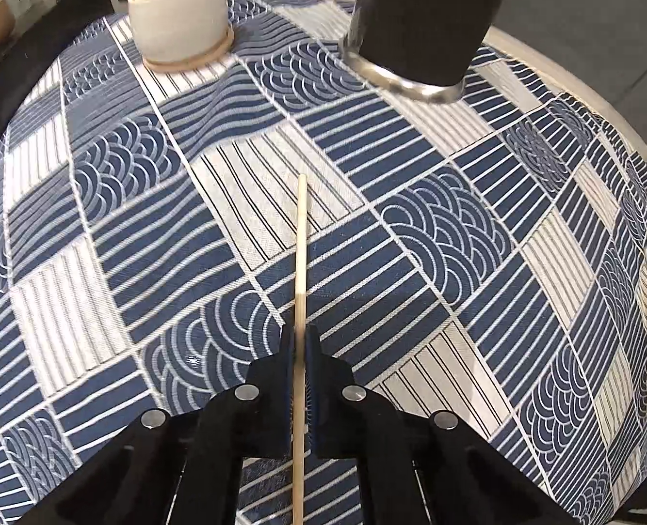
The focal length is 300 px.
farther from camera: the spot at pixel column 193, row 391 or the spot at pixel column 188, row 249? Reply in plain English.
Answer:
I'd go with the spot at pixel column 188, row 249.
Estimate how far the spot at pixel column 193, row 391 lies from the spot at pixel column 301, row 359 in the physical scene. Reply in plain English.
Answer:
Roughly 0.053 m.
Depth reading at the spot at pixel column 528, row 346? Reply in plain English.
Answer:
About 0.148 m.
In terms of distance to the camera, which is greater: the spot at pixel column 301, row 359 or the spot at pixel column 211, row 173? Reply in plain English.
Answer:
The spot at pixel column 211, row 173 sits farther back.
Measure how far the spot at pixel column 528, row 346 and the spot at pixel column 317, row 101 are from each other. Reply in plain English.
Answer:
0.208 m
